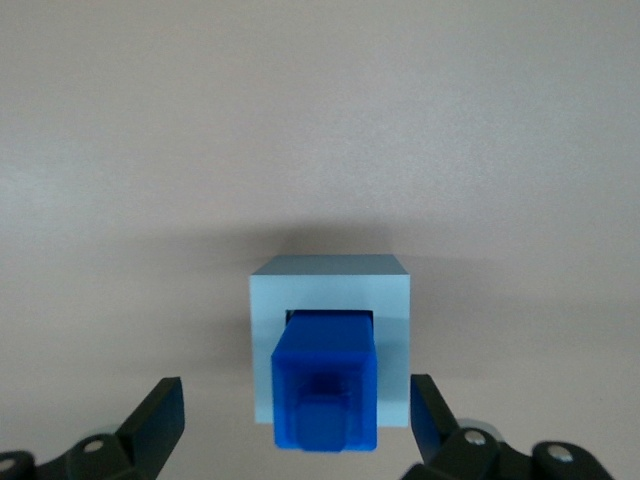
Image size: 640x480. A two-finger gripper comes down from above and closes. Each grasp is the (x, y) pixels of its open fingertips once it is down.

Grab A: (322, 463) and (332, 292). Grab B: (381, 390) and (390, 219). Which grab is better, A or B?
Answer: A

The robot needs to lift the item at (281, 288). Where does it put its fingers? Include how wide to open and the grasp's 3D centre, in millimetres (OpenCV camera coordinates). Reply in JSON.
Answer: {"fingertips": [[240, 348], [412, 415]], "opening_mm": 89, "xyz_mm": [1, 68, 184]}

